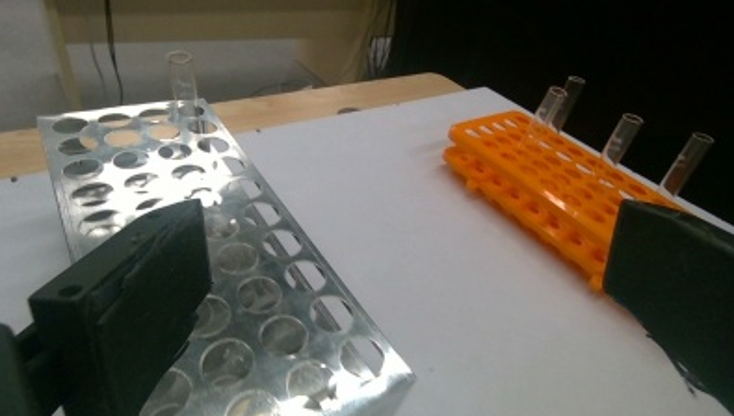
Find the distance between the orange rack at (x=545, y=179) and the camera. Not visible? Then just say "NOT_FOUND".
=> approximately 357 millimeters
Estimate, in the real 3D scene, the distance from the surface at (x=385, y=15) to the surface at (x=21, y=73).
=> approximately 1571 millimeters
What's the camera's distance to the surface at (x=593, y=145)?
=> approximately 1109 millimeters
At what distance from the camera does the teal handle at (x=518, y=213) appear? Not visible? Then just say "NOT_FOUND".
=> NOT_FOUND
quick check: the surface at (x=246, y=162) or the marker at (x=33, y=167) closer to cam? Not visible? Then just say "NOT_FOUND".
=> NOT_FOUND
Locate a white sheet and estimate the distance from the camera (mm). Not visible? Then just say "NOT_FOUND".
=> (x=417, y=262), 315 millimeters
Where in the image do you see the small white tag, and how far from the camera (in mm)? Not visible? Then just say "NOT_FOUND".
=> NOT_FOUND
